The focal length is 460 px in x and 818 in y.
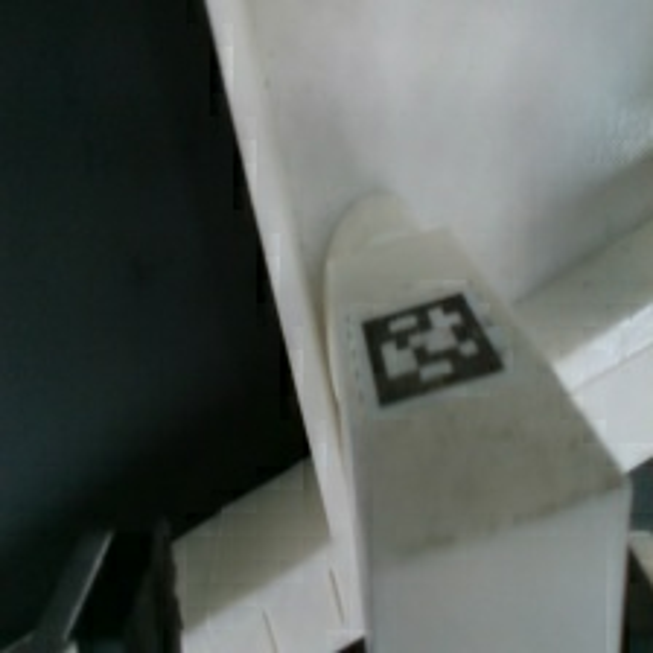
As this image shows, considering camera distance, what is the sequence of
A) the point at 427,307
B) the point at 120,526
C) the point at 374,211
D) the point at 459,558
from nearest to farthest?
the point at 459,558 → the point at 427,307 → the point at 374,211 → the point at 120,526

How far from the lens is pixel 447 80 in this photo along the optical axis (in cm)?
13.2

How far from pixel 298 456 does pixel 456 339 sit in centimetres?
8.2

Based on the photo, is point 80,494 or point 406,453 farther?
point 80,494

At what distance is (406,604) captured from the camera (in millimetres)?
54

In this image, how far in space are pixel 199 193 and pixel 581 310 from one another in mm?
111

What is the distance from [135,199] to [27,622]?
95 millimetres

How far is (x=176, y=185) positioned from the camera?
0.432 feet

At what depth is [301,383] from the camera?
117 mm

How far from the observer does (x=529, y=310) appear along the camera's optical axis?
5.62 inches

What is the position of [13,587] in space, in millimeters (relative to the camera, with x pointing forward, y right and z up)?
(154, -107, -50)

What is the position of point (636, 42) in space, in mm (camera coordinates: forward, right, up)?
(134, 89, 46)

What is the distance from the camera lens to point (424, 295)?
0.309 feet

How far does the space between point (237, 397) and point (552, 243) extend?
10.3 cm

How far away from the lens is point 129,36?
4.85 inches

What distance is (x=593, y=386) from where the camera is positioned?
125mm

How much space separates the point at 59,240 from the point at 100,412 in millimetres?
32

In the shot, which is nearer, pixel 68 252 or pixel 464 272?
pixel 464 272

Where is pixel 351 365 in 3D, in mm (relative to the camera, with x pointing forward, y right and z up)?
(83, 4, -4)

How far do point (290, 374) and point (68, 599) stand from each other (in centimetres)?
8.2

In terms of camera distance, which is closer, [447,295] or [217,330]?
[447,295]

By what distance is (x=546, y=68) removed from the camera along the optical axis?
0.133 meters

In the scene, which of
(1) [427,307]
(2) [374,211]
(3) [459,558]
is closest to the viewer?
(3) [459,558]
